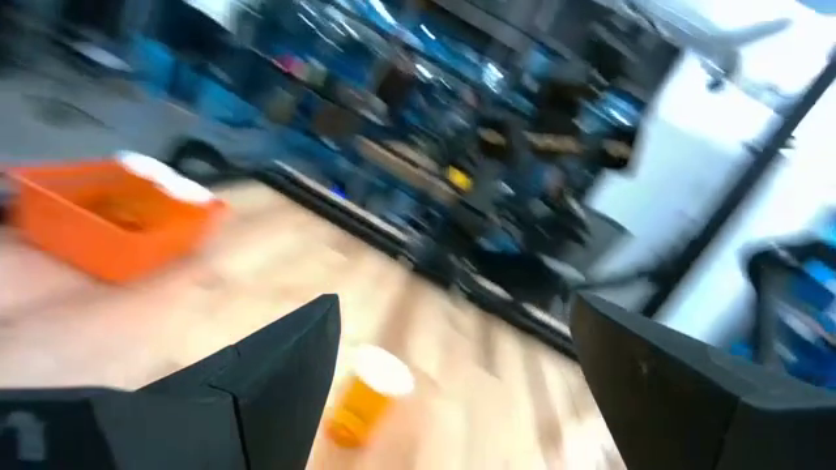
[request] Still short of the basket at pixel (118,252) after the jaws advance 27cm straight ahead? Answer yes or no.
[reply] No.
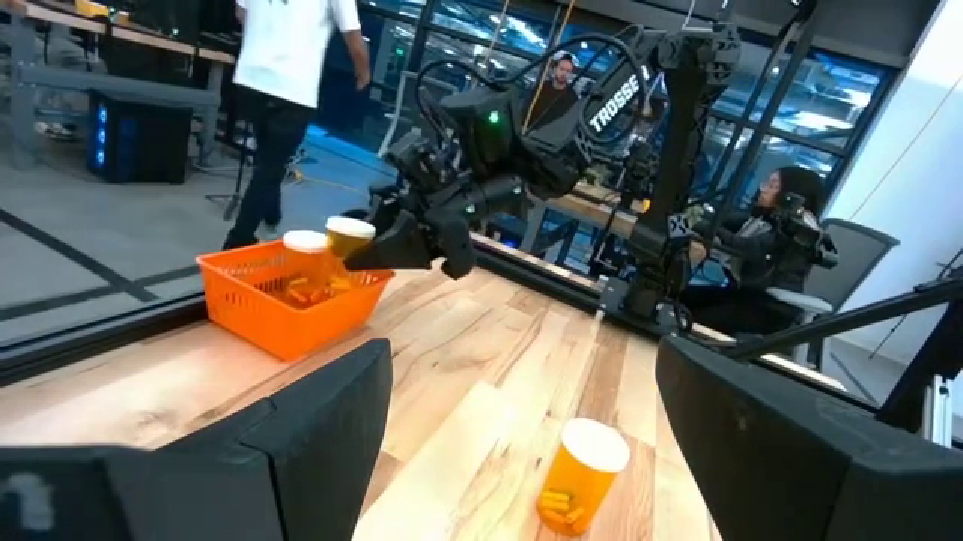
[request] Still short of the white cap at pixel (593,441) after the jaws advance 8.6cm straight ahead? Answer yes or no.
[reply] Yes.
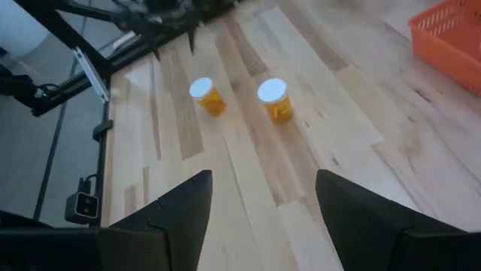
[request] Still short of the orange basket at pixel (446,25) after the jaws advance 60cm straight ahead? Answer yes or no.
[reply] No.
